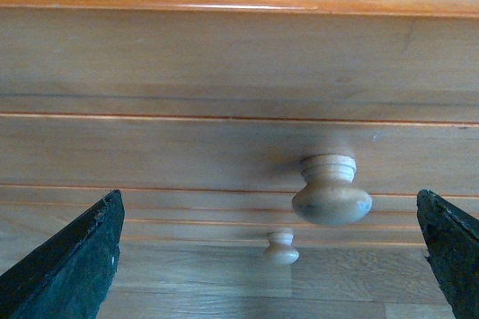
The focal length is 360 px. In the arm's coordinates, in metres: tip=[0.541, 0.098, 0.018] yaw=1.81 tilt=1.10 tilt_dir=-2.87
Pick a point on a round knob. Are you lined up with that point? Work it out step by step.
Round knob: at (329, 200)
Going straight down, the gripper lands at: (253, 309)
Error right in the picture ≈ 0.020 m
Error up in the picture ≈ 0.002 m
Picture right, in the arm's axes = (cos(yaw), sin(yaw)) = (cos(1.81), sin(1.81)) = (-0.237, 0.972)
Picture up, in the arm's axes = (-sin(yaw), cos(yaw)) = (-0.972, -0.237)
Move = error right × picture right + error up × picture up = 0.020 × (-0.237, 0.972) + 0.002 × (-0.972, -0.237) = (-0.007, 0.019) m
New position = tip + move = (0.541, 0.098) + (-0.007, 0.019) = (0.534, 0.117) m
Length of the move = √((-0.007)² + 0.019²) = 0.02025 m
Lined up (within 0.02 m)? 0.02025 ≥ 0.02, so no
